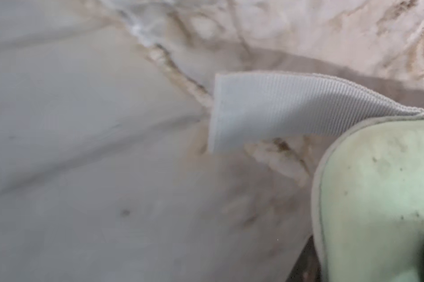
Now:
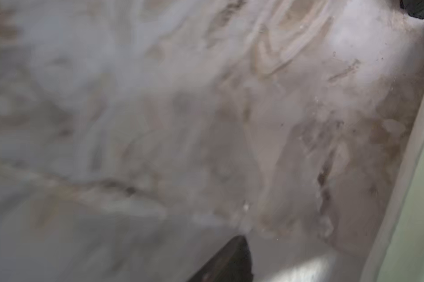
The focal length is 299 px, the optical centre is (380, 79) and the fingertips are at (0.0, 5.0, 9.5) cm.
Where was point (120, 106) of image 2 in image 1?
[296, 62]
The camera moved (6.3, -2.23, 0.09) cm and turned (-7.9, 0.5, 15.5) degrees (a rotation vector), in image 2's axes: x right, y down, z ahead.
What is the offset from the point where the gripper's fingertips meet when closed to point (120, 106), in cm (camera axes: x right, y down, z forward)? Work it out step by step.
In image 1: (296, 62)
Lens distortion: small
Corrected for the turn = (296, 62) rotated by (7.9, -0.5, -15.5) degrees = (285, 44)
Shift in x = 285 - 120 = 165 px
Pixels from centre = 285 - 380 = -95 px
Depth = (focal length · move right - pixels from centre · move ahead) / shift = (299 · 6.3 - (-95) · 0.09) / 165 = (1883.7 - (-8.55)) / 165 = 1892.25 / 165 = 11.5 cm
Right of the camera = (x - centre x) · depth / focal length = (120 - 380) · 11.5 / 299 = -10.0 cm
Down from the camera = (y - centre y) · depth / focal length = (106 - 79) · 11.5 / 299 = 1.0 cm
Offset = (right, down, depth) - fingertips = (-10.0, 1.0, 11.5) - (0.0, 5.0, 9.5) = (-10.0, -4.0, 2.0) cm
Is that point where the fingertips would close? no
